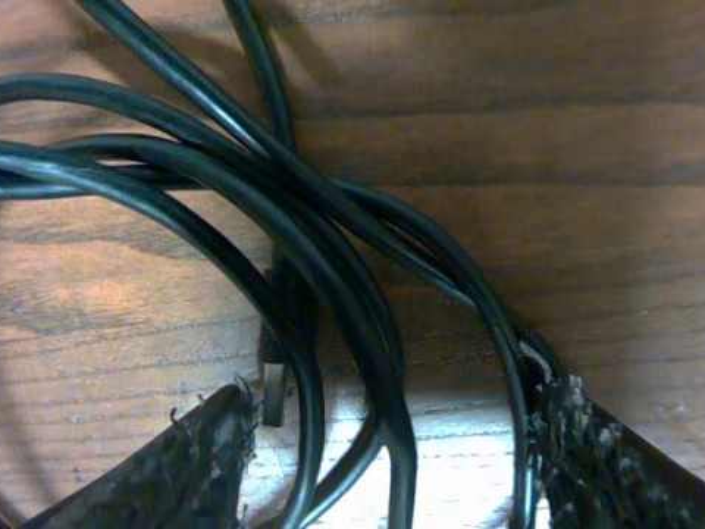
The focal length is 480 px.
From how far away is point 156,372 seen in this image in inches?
4.53

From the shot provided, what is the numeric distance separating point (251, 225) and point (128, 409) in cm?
5.6

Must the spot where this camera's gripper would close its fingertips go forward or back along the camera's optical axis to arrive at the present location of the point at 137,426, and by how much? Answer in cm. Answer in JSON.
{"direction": "forward", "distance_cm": 2.4}

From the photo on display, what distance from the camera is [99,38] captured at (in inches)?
4.13

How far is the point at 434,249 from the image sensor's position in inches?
3.61

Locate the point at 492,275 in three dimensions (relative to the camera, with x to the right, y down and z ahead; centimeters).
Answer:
(2.9, 0.2, 9.5)

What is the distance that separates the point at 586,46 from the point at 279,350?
0.279 ft

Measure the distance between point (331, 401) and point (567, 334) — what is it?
53 mm

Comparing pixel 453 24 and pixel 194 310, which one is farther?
pixel 194 310

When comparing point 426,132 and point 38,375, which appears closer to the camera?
point 426,132

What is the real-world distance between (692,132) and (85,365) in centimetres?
14.1

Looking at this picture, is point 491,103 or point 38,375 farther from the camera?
point 38,375

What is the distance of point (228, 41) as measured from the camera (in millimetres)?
99

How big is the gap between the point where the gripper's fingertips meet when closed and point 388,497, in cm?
2.1

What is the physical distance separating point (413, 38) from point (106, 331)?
0.312 ft

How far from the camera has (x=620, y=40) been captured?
84mm

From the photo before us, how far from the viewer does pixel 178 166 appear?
0.299 ft

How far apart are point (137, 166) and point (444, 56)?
0.208 feet

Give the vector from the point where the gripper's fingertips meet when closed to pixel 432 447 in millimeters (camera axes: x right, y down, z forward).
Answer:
(11, 6, 9)

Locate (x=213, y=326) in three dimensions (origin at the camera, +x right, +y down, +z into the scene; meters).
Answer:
(-0.031, 0.014, 0.110)

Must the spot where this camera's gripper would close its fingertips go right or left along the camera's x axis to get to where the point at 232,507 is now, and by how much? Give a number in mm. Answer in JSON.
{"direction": "left", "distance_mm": 28}

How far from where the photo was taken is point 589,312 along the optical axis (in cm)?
9.3

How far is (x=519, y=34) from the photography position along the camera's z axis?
0.09 metres

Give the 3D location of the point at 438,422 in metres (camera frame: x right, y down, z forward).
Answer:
(0.019, 0.034, 0.103)

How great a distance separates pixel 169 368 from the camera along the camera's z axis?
0.375 ft
